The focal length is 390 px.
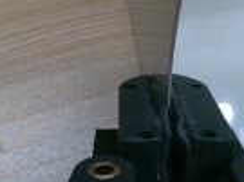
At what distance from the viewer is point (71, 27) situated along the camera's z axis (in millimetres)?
133

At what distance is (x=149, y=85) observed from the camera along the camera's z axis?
0.097 meters

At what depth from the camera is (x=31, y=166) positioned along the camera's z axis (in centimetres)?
10.7

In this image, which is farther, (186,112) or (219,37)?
(219,37)

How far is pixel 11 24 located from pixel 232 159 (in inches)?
3.52

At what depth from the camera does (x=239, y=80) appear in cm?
12.6

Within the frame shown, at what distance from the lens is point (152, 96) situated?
93 mm

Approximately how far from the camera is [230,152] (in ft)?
0.244

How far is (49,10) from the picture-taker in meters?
0.137

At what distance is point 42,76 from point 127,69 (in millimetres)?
27

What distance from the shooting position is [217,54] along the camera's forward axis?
13.1 centimetres

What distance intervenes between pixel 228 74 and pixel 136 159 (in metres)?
0.063

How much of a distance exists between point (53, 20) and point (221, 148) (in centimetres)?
8.1

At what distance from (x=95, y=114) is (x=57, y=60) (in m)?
0.023

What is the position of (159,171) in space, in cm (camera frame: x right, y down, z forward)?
(0.7, 1.6, 7.7)

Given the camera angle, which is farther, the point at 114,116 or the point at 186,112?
the point at 114,116

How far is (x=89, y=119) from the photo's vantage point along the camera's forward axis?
0.380 feet

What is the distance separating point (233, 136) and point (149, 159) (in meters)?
0.017

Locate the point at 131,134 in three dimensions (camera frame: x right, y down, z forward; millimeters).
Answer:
(2, 9, 78)

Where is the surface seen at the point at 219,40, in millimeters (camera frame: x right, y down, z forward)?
(33, -17, 134)
